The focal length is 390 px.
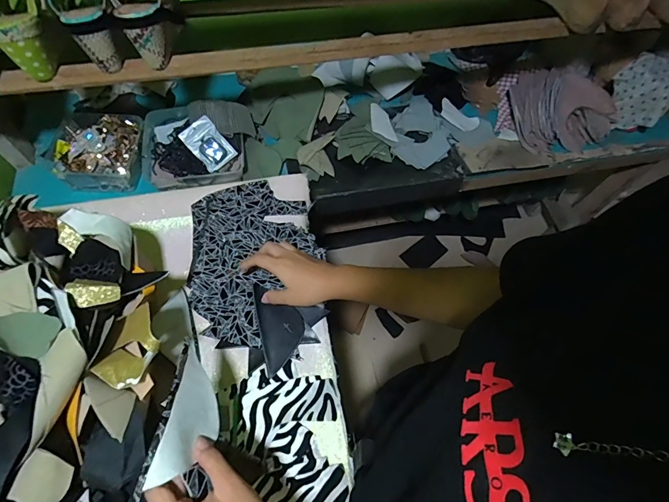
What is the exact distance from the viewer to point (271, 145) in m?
0.872

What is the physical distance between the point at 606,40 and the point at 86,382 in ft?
4.015

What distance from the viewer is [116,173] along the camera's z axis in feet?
2.475

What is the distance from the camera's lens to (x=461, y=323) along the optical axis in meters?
0.439

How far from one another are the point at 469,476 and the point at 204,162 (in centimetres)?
72.3

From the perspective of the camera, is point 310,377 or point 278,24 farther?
point 278,24

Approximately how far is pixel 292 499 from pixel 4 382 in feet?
1.075

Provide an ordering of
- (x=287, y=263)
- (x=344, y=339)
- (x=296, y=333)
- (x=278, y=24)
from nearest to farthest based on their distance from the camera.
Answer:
(x=287, y=263) → (x=296, y=333) → (x=278, y=24) → (x=344, y=339)

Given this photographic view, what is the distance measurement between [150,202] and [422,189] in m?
0.567

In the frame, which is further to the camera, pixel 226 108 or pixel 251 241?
pixel 226 108

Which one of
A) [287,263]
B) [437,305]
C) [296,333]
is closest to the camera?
[437,305]

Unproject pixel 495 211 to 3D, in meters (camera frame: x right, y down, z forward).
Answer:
(0.665, -0.163, 1.589)

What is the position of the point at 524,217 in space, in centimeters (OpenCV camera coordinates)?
(77.5, -13.5, 157.3)

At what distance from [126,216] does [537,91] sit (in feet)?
3.177

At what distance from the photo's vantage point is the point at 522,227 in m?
1.569

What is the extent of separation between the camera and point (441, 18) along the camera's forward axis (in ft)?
2.841

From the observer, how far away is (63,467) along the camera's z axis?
34.9 centimetres

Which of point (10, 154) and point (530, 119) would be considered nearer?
point (10, 154)

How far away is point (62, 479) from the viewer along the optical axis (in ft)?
1.133

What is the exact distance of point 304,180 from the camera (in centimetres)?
67.6

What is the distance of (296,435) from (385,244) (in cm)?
106.2

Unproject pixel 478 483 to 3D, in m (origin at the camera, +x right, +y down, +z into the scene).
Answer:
(0.072, 0.116, 0.193)

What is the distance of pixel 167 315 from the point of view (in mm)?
535
